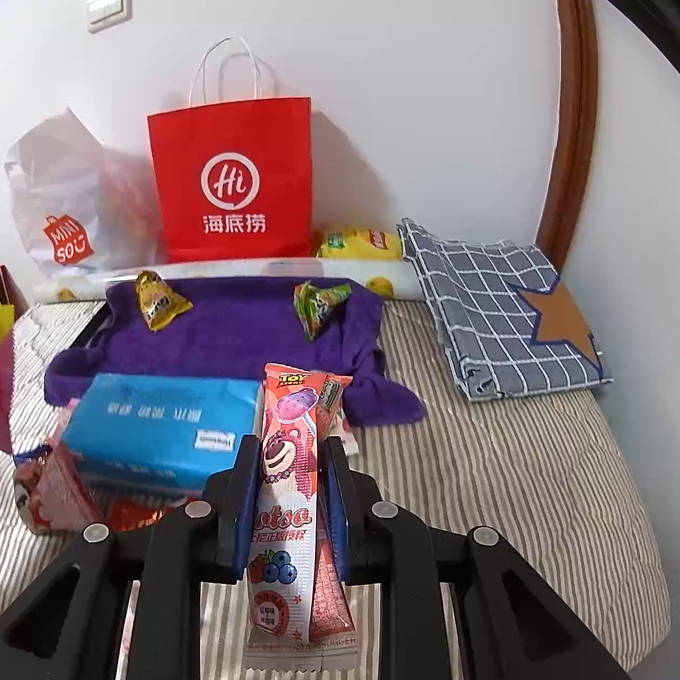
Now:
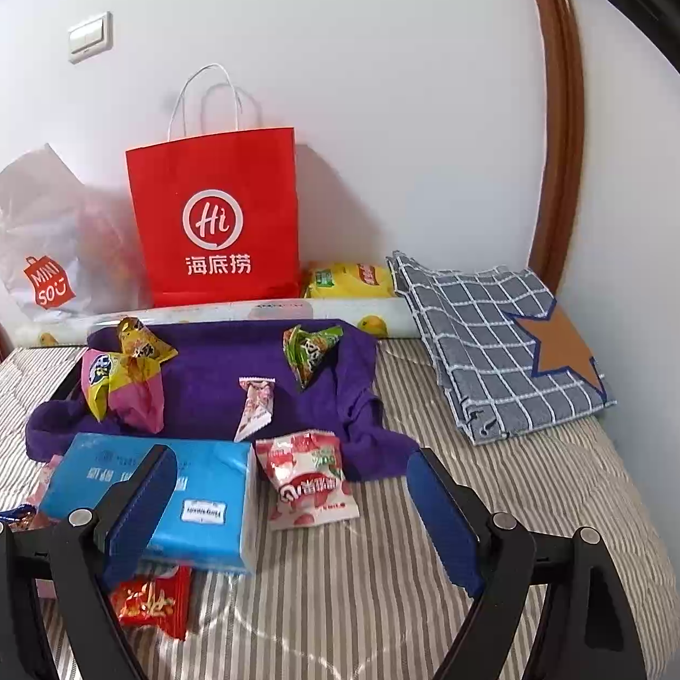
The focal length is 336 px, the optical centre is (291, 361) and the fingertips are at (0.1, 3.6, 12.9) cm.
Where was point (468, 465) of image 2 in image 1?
[464, 420]
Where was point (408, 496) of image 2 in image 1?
[404, 441]
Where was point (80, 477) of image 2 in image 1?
[100, 413]
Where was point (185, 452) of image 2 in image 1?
[200, 388]
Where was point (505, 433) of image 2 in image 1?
[501, 393]
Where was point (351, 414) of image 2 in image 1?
[355, 363]
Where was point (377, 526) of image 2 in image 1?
[374, 464]
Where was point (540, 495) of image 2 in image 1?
[531, 456]
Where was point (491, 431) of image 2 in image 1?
[486, 389]
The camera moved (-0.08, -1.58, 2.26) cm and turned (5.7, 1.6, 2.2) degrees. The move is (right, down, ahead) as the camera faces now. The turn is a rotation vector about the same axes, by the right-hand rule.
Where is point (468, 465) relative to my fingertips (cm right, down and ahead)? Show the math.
In image 1: (464, 420)
Lens distortion: too large to triangulate
Estimated depth ≈ 26.2 cm
Right of the camera ≈ 16.0 cm
Down from the camera ≈ 9.4 cm
From the fingertips = (right, down, depth) - fingertips = (16.0, 9.4, 26.2) - (0.1, 3.6, 12.9) = (15.9, 5.8, 13.3) cm
Is that point where the fingertips would close? no
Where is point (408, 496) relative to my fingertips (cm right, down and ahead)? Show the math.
In image 1: (404, 441)
Lens distortion: too large to triangulate
Estimated depth ≈ 24.4 cm
Right of the camera ≈ 9.4 cm
Down from the camera ≈ 10.9 cm
From the fingertips = (right, down, depth) - fingertips = (9.4, 10.9, 24.4) - (0.1, 3.6, 12.9) = (9.3, 7.3, 11.5) cm
Is that point where the fingertips would close? no
